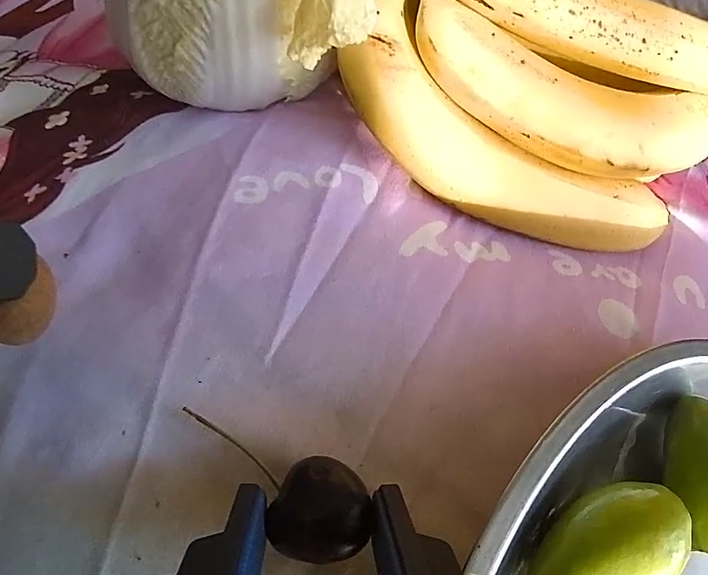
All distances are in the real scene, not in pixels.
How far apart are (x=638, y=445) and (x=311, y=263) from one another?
134 millimetres

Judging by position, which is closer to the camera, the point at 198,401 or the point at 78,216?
the point at 198,401

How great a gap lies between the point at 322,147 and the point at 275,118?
3.0cm

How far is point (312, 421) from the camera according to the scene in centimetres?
13.9

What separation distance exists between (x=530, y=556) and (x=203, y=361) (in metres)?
0.115

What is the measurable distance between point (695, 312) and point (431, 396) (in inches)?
5.68

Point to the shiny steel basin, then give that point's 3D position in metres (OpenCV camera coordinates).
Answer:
(531, 469), at (0.045, 0.043, 0.108)

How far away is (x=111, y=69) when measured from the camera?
234mm

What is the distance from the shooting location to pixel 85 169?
186 millimetres

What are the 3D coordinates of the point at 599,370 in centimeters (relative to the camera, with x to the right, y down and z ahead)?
(9.1, 2.7, 15.9)

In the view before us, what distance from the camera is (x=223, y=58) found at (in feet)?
0.560

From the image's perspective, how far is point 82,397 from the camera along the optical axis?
0.134m

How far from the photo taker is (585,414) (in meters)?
0.118

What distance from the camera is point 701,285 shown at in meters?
0.197

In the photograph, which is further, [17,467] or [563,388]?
[563,388]

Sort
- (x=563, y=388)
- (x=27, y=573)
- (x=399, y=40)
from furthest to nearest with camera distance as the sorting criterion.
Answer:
(x=399, y=40) → (x=563, y=388) → (x=27, y=573)

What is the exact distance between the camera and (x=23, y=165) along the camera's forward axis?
188 mm

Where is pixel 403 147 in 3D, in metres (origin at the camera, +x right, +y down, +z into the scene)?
(0.020, -0.056, 0.186)

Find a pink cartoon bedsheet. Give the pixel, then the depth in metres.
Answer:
[179,305], 0.155 metres
